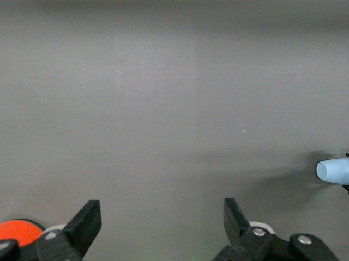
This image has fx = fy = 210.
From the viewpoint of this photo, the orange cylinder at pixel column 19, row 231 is 601 millimeters away.
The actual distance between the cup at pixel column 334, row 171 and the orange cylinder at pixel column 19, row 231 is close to 897 millimeters.
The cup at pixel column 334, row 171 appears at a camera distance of 570 millimeters.
